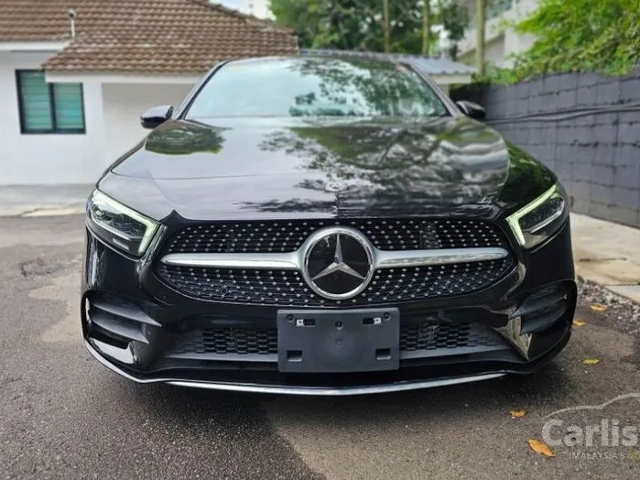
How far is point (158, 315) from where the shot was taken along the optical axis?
178cm

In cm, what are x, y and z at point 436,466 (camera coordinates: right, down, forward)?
(36, 71, 174)

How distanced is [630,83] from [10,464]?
5494 mm

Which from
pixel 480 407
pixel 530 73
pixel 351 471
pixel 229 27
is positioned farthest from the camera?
pixel 229 27

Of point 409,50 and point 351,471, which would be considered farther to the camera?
point 409,50

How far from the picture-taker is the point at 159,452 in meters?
1.84

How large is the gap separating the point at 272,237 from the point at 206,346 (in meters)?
0.42

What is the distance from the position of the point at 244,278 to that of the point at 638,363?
5.95 feet

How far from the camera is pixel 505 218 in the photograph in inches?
71.2

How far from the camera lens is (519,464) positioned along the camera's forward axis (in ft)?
5.67

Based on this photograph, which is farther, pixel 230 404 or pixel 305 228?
pixel 230 404

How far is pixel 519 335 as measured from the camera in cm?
185

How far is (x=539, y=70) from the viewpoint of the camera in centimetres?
667

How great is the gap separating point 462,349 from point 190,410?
3.33ft

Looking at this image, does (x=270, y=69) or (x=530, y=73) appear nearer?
(x=270, y=69)

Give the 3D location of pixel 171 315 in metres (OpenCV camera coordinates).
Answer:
(-0.47, 0.24, 1.77)

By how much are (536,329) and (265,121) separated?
158 centimetres

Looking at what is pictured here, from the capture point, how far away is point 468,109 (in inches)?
127

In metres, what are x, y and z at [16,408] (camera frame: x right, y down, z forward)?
(-1.16, 0.64, 2.17)

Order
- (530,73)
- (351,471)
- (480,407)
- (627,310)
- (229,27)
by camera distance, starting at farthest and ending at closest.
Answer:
(229,27) > (530,73) > (627,310) > (480,407) > (351,471)

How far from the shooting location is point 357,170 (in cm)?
200

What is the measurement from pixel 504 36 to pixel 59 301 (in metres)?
20.7

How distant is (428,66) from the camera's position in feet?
35.1
